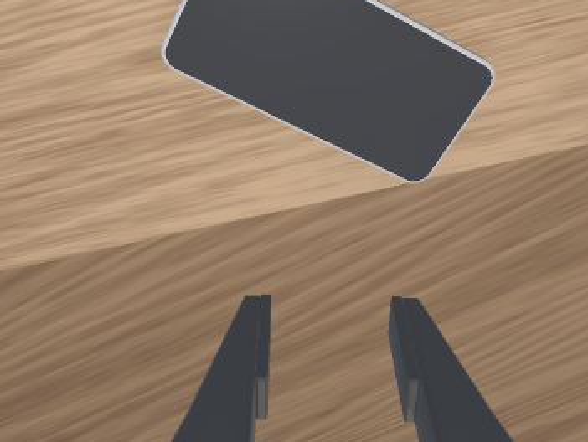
[request] Tell me the distance between the camera and the phone @ (322, 56). (in meters) Return JSON.
[reply] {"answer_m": 0.367}
[request] Tell me the distance between the camera and pixel (292, 382). (in meters) Return JSON.
[reply] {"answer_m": 0.489}
[request] Tell me the distance between the camera and pixel (429, 51). (in meters) Return JSON.
[reply] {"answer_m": 0.368}
[request] Tell me the distance between the camera and pixel (36, 84). (in meters) Return JSON.
[reply] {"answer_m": 0.377}
[request] Tell me the distance between the camera and pixel (533, 228). (in meters) Return JSON.
[reply] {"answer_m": 0.435}
[request] Tell me the distance between the camera and pixel (456, 255). (in meters) Return JSON.
[reply] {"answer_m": 0.442}
[request] what is distance between the phone @ (322, 56) and pixel (36, 84)
(in meters) Return JSON.
[reply] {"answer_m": 0.147}
